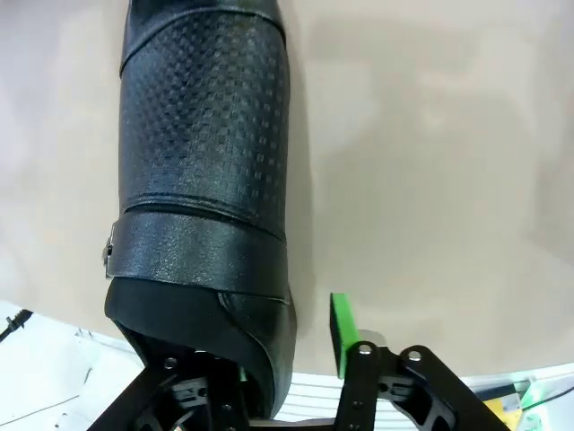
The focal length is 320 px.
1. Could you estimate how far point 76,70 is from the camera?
16.2 cm
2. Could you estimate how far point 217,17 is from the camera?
11.0 cm
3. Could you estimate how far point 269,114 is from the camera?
12.0 cm
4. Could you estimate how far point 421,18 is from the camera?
11.9 cm
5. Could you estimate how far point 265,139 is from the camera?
11.8 cm
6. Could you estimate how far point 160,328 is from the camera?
8.6 cm
